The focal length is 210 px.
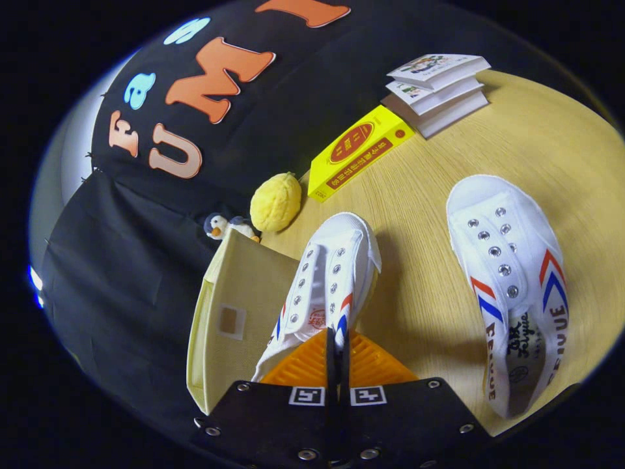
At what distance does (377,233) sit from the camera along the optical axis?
0.935 ft

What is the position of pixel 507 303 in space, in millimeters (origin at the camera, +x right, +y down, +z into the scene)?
(119, 48, 83)

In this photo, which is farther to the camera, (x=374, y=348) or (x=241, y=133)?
(x=241, y=133)

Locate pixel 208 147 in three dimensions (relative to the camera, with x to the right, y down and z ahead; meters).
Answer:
(-0.405, -0.379, 0.685)

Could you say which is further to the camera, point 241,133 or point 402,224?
point 241,133

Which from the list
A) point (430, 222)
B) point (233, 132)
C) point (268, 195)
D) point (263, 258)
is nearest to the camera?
point (430, 222)

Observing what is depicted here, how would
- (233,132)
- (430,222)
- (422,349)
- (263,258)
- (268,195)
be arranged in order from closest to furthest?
1. (422,349)
2. (430,222)
3. (263,258)
4. (268,195)
5. (233,132)

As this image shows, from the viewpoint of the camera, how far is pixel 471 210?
0.140 m

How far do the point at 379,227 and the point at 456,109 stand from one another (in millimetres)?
270

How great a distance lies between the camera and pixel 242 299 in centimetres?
20.3

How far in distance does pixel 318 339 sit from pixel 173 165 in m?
0.984

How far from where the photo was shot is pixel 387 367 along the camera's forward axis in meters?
0.082

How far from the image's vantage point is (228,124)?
0.606m

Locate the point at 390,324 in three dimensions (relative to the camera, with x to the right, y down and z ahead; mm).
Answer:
(79, 107, 191)

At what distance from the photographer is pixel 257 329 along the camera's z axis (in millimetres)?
191

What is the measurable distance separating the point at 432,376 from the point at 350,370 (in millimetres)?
109

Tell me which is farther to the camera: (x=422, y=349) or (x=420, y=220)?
(x=420, y=220)

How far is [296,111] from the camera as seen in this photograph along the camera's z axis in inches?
22.08

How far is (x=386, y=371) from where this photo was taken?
7.9 centimetres

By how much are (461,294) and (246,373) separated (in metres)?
0.217

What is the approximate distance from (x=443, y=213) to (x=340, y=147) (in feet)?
1.074

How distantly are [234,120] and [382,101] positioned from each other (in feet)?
1.562

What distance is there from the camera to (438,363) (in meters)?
0.125
